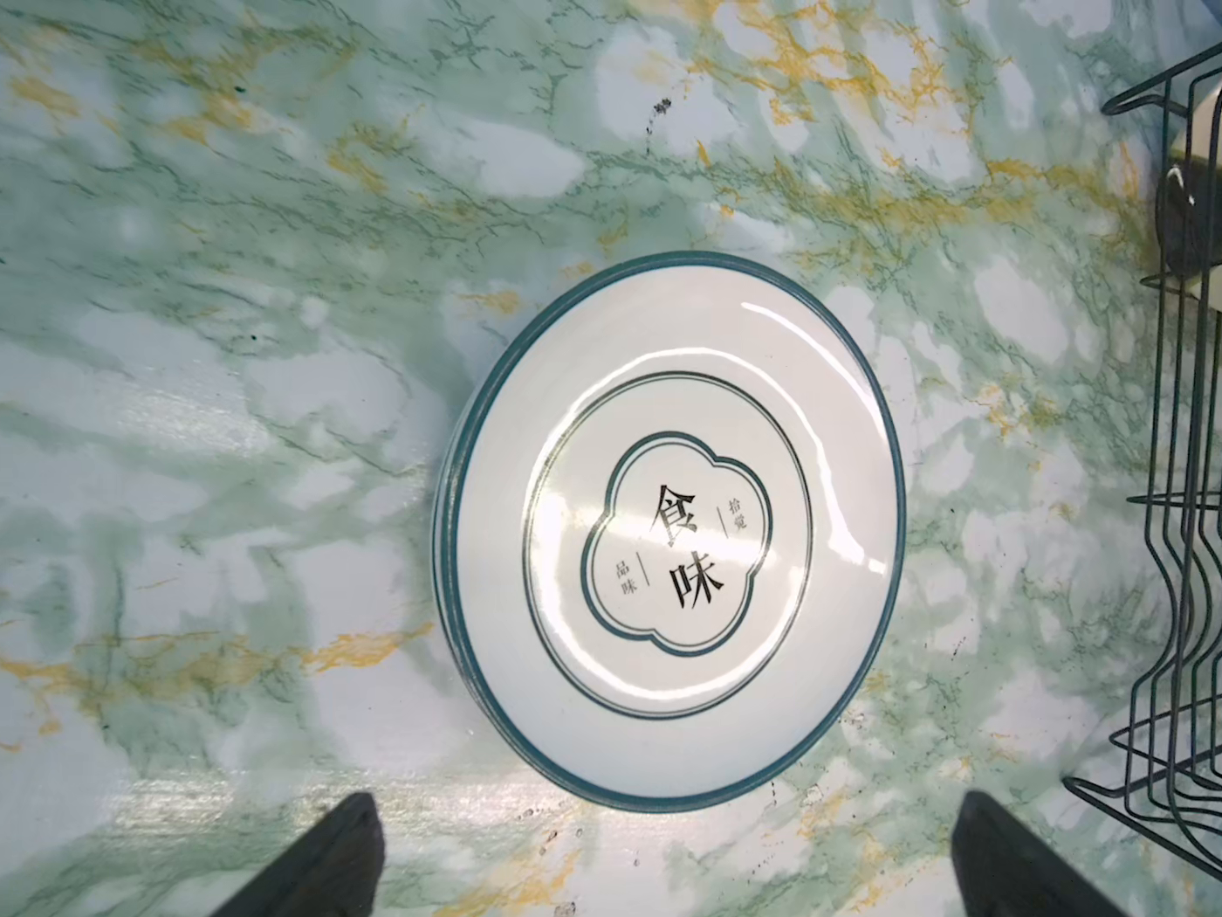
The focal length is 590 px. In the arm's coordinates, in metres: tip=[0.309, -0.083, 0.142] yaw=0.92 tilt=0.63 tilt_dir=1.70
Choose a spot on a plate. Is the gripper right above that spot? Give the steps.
Plate: pixel (670, 496)
Where the gripper would land: (512, 657)
Error right in the picture ~ 0.057 m
Error up in the picture ~ 0.045 m
Picture right, in the arm's axes = (cos(yaw), sin(yaw)) = (cos(0.92), sin(0.92)) = (0.606, 0.796)
Picture up, in the arm's axes = (-sin(yaw), cos(yaw)) = (-0.796, 0.606)
Move = error right * picture right + error up * picture up = 0.057 * (0.606, 0.796) + 0.045 * (-0.796, 0.606) = (-0.001, 0.073) m
Target = tip + move = (0.309, -0.083) + (-0.001, 0.073) = (0.308, -0.010) m
Length of the move = sqrt((-0.001)**2 + 0.073**2) = 0.073 m
Lined up (within 0.02 m)? 0.073 >= 0.02, so no
